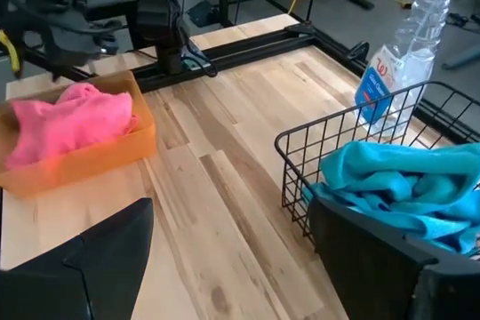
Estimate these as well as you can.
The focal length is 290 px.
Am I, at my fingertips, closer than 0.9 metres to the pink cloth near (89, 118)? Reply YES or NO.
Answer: YES
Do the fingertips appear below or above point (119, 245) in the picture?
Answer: In the picture, the fingertips are above point (119, 245).
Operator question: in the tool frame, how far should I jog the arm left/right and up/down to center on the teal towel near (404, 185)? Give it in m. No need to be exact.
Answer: In the gripper's frame, pointing the fingers straight at the teal towel near (404, 185) calls for a shift of 0.22 metres right and 0.09 metres down.
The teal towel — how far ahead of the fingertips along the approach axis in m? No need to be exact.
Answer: Close to 0.21 metres.
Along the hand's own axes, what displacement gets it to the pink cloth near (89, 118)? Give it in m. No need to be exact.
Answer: Go 0.21 metres left, 0.04 metres down and 0.37 metres forward.
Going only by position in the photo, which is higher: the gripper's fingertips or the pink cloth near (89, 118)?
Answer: In the photo, the pink cloth near (89, 118) appears higher than the gripper's fingertips.
